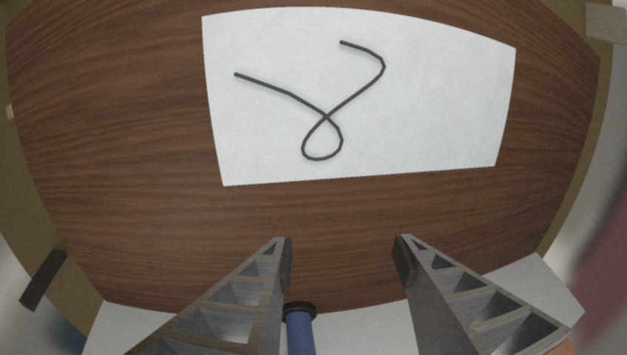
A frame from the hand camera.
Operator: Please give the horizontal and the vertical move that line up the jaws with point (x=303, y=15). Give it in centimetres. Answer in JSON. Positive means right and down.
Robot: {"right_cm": -2, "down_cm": -13}
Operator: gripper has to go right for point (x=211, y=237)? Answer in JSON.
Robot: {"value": false}
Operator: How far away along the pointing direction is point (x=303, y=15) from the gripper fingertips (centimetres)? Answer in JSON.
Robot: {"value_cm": 23}
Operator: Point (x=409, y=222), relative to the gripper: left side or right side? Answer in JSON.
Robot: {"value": "right"}
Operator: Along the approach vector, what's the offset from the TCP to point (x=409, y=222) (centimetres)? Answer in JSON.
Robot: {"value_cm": 28}
